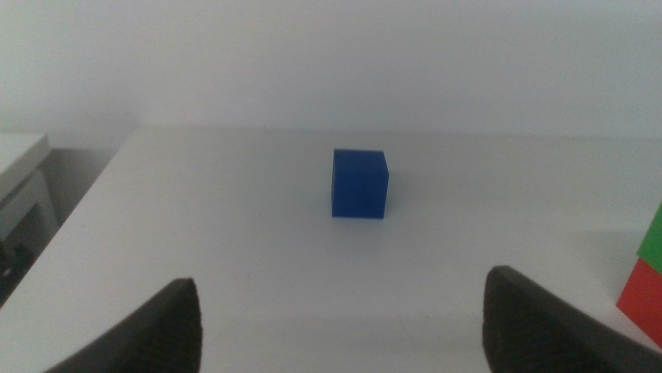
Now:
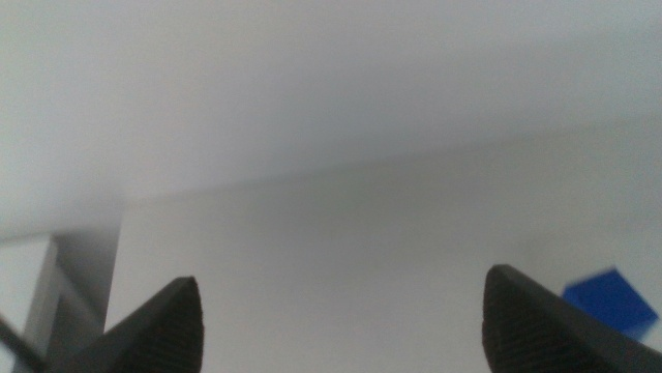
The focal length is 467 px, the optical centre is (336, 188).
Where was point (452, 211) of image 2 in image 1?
[494, 173]
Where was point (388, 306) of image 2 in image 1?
[413, 233]
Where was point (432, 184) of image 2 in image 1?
[471, 153]
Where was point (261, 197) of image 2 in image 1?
[277, 139]
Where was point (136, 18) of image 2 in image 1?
out of view
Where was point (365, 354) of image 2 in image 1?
[379, 269]
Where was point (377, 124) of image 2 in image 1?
[418, 78]
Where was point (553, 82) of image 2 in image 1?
[612, 66]
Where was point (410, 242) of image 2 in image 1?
[443, 189]
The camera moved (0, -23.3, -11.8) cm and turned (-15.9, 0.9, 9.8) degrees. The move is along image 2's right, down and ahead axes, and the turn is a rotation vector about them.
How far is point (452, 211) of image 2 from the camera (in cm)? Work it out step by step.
Same point in image 1: (494, 173)
Lens distortion: small
Without the rotation = (494, 173) rotated by (15.9, -0.9, -9.8) degrees = (478, 11)
Shift in y = 11 - 211 = -200 px
Pixels from centre = 11 - 188 = -177 px
Depth = (focal length × move down - pixels from centre × move ahead) / shift = (467 × (-23.3) - (-177) × (-11.8)) / (-200) = (-10881.1 - 2088.6) / (-200) = -12969.7 / (-200) = 64.8 cm
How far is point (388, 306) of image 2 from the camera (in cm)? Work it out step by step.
Same point in image 1: (413, 233)
Lens distortion: small
Without the rotation = (413, 233) rotated by (15.9, -0.9, -9.8) degrees = (402, 90)
Shift in y = 90 - 306 = -216 px
Pixels from centre = 90 - 188 = -98 px
Depth = (focal length × move down - pixels from centre × move ahead) / shift = (467 × (-23.3) - (-98) × (-11.8)) / (-216) = (-10881.1 - 1156.4) / (-216) = -12037.5 / (-216) = 55.7 cm
